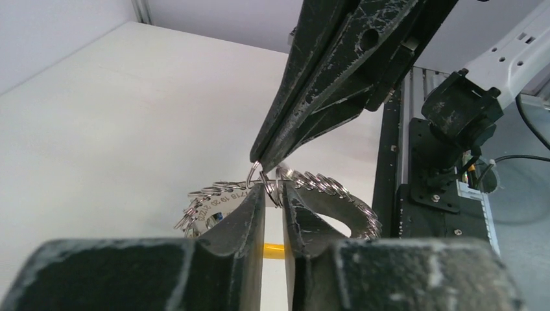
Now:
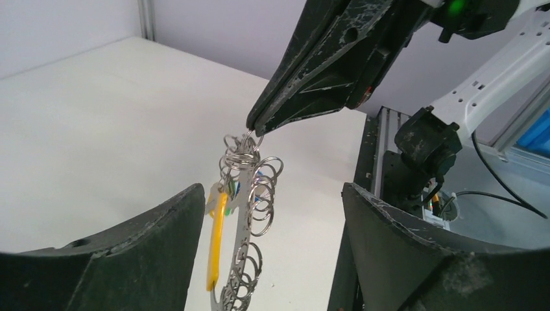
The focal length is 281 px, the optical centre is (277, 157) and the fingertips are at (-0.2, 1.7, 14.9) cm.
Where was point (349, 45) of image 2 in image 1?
[368, 52]
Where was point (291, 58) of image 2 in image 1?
[294, 76]
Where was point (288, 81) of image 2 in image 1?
[294, 106]
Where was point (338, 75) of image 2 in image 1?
[355, 77]
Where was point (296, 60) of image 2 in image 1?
[301, 78]
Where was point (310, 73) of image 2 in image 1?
[321, 95]
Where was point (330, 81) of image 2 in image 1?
[345, 90]
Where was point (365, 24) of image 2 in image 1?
[388, 23]
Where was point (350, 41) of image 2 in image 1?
[369, 47]
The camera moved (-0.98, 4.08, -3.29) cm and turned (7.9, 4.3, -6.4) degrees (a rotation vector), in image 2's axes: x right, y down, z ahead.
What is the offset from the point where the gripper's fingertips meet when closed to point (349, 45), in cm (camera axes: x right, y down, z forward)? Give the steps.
Same point in image 1: (368, 52)
Lens distortion: small
Without the rotation = (368, 52) rotated by (-7.9, -4.3, 6.4) degrees = (351, 105)
Shift in y = 105 − 45 = 60 px
Pixels from centre = 105 − 157 = -52 px
Depth = (focal length × move down − pixels from centre × move ahead) / shift = (281 × 4.08 − (-52) × (-3.29)) / 60 = (1146.48 − 171.08) / 60 = 975.4 / 60 = 16.3 cm
Right of the camera = (x − centre x) × depth / focal length = (349 − 277) × 16.3 / 281 = 4.2 cm
Down from the camera = (y − centre y) × depth / focal length = (45 − 157) × 16.3 / 281 = -6.5 cm
From the fingertips = (right, down, depth) − fingertips = (4.2, -6.5, 16.3) − (-0.2, 1.7, 14.9) = (4.4, -8.2, 1.4) cm
Would closing now pinch that exact spot? no
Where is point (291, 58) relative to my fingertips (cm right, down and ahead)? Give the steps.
Same point in image 1: (294, 76)
Lens distortion: small
Without the rotation = (294, 76) rotated by (-7.9, -4.3, 6.4) degrees = (279, 118)
Shift in y = 118 − 58 = 60 px
Pixels from centre = 118 − 157 = -39 px
Depth = (focal length × move down − pixels from centre × move ahead) / shift = (281 × 4.08 − (-39) × (-3.29)) / 60 = (1146.48 − 128.31) / 60 = 1018.17 / 60 = 17.0 cm
Right of the camera = (x − centre x) × depth / focal length = (291 − 277) × 17.0 / 281 = 0.8 cm
Down from the camera = (y − centre y) × depth / focal length = (58 − 157) × 17.0 / 281 = -6.0 cm
From the fingertips = (right, down, depth) − fingertips = (0.8, -6.0, 17.0) − (-0.2, 1.7, 14.9) = (1.0, -7.7, 2.1) cm
Would closing now pinch that exact spot? no
